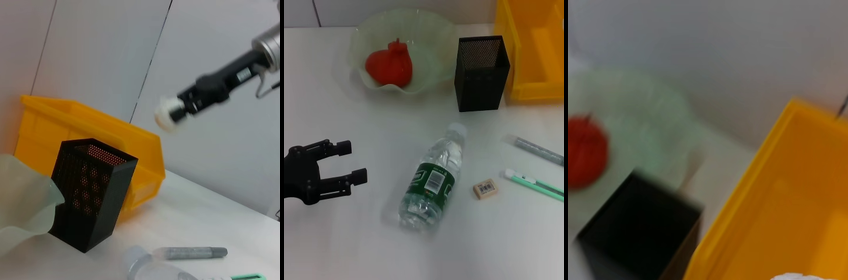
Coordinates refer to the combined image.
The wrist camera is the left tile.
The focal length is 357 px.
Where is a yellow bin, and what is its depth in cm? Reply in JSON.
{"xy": [71, 126], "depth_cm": 50.7}
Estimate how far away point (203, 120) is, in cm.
87.4
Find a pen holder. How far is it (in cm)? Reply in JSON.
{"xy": [90, 200], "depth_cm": 39.8}
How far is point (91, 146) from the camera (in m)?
0.468
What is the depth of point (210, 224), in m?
0.635
